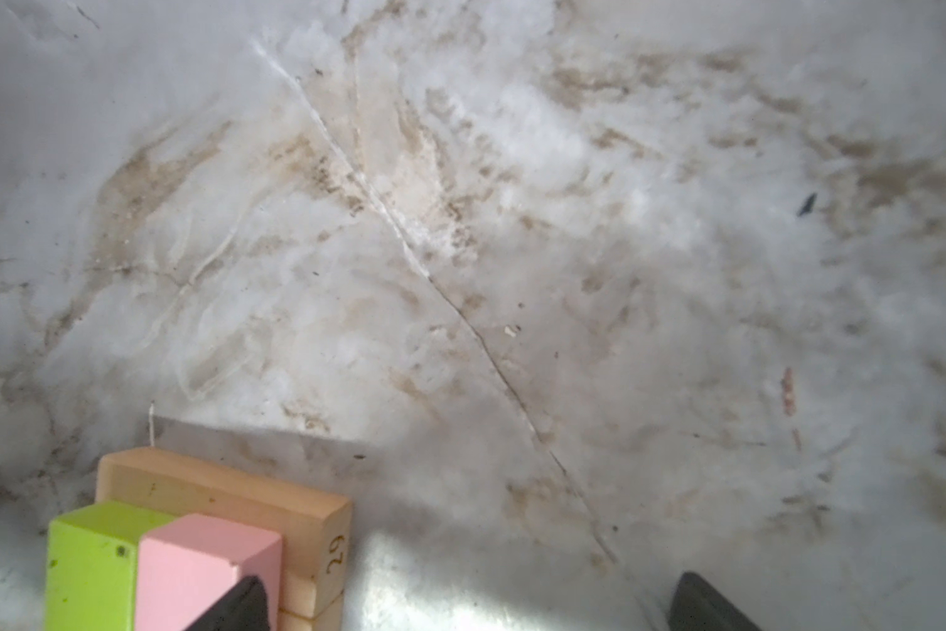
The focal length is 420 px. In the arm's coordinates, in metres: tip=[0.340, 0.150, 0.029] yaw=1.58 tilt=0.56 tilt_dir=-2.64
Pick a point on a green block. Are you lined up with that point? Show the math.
Green block: pixel (96, 533)
Where the gripper would land: (482, 566)
Offset right in the image: about -0.090 m
Offset up in the image: about 0.010 m
Image right, in the arm's axes = (cos(yaw), sin(yaw)) = (cos(1.58), sin(1.58)) = (-0.009, 1.000)
Image up, in the arm's axes = (-sin(yaw), cos(yaw)) = (-1.000, -0.009)
Move = offset right * image right + offset up * image up = -0.090 * (-0.009, 1.000) + 0.010 * (-1.000, -0.009) = (-0.009, -0.090) m
New position = tip + move = (0.340, 0.150) + (-0.009, -0.090) = (0.331, 0.060) m
Length of the move = sqrt((-0.009)^2 + (-0.090)^2) = 0.090 m
Lined up (within 0.02 m)? 0.090 >= 0.02, so no
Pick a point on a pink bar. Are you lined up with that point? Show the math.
Pink bar: pixel (201, 552)
Where the gripper would land: (482, 566)
Offset right in the image: about -0.058 m
Offset up in the image: about 0.009 m
Image right, in the arm's axes = (cos(yaw), sin(yaw)) = (cos(1.58), sin(1.58)) = (-0.009, 1.000)
Image up, in the arm's axes = (-sin(yaw), cos(yaw)) = (-1.000, -0.009)
Move = offset right * image right + offset up * image up = -0.058 * (-0.009, 1.000) + 0.009 * (-1.000, -0.009) = (-0.008, -0.058) m
New position = tip + move = (0.340, 0.150) + (-0.008, -0.058) = (0.332, 0.092) m
Length of the move = sqrt((-0.008)^2 + (-0.058)^2) = 0.059 m
Lined up (within 0.02 m)? 0.059 >= 0.02, so no
